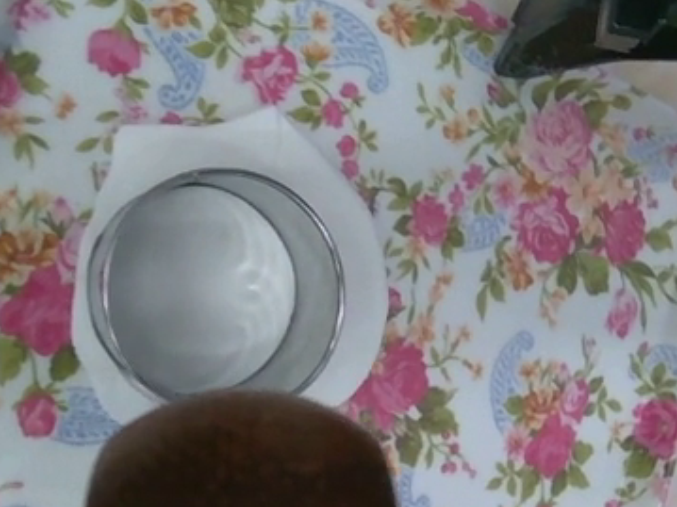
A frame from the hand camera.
Estimate the distance from the camera to the spot at (510,332). I need it in inches. Reply in plain English.
I'd estimate 12.3in.
Taking depth into account, what's the distance between the spot at (417,149) and the spot at (468,130) (inches)? Reply in plain English.
My estimate is 0.9in.
Checking: how far is the spot at (611,253) from my camera right now (inches)? Reply in plain English.
I'd estimate 13.3in.
How much distance separates the camera from the spot at (468,130) (inches)? Reply in plain English.
11.9in or so.
